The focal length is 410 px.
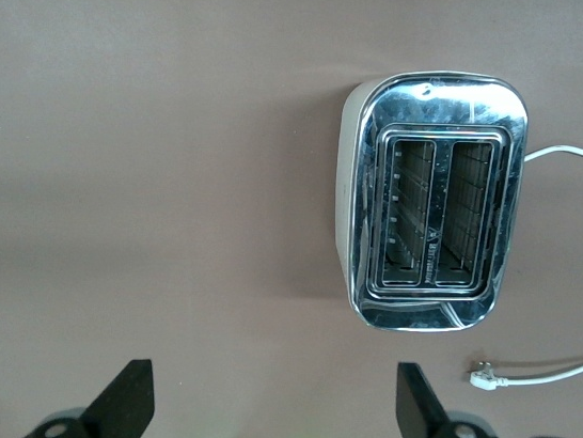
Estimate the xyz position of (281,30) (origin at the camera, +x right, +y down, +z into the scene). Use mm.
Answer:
(-12, -226, 495)

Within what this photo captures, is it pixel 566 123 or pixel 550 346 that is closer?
pixel 566 123

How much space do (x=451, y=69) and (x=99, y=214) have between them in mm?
494

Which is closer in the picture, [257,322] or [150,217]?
[150,217]

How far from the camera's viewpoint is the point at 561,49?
0.496 meters

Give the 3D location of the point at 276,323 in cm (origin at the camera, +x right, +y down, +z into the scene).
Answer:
(-2.2, 15.4, 61.0)

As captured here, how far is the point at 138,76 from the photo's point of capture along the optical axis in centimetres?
51.3

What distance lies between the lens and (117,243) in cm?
57.7

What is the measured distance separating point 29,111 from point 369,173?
0.442 m

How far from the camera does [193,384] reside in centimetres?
64.2

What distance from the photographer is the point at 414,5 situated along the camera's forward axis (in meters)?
0.485

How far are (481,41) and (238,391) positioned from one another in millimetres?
599

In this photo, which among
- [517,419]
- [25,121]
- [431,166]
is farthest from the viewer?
[517,419]

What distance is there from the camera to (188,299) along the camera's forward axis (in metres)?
0.600

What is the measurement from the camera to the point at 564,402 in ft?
2.112

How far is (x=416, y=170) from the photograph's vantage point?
394 mm

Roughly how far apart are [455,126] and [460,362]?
428mm

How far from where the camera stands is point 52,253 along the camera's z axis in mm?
582

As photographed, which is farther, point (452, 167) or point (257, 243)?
point (257, 243)

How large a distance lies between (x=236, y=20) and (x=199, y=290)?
359 mm

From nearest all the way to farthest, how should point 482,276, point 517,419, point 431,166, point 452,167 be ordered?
point 431,166 < point 482,276 < point 452,167 < point 517,419

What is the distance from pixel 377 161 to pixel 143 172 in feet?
1.076

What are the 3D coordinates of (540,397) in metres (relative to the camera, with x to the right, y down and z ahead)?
(0.401, 0.288, 0.642)
